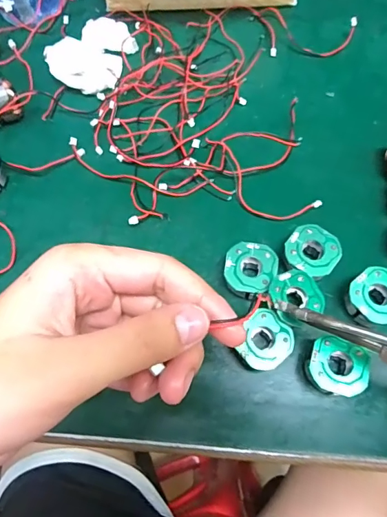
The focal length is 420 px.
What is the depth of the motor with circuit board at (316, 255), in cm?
25.7
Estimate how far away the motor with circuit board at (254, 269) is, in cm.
25.3
